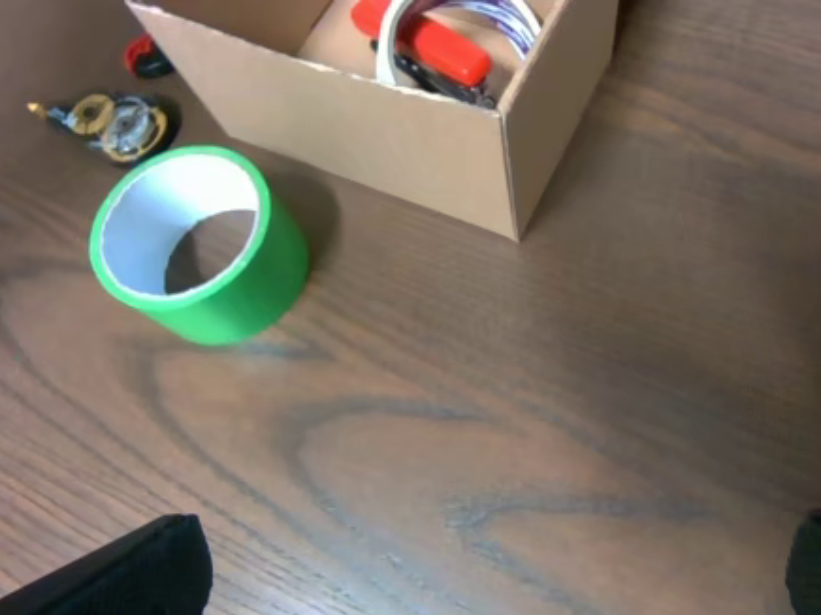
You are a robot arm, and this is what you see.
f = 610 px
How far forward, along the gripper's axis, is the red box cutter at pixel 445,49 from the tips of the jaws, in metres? 0.279 metres from the fingertips.
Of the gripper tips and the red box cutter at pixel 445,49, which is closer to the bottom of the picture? The gripper tips are closer to the bottom edge than the red box cutter at pixel 445,49.
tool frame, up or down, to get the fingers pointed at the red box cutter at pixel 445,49 You'd move up.
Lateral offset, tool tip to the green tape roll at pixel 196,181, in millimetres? About 157 millimetres to the left.
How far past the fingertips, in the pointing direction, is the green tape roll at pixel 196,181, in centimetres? 24.8 centimetres from the fingertips.
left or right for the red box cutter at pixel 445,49 left
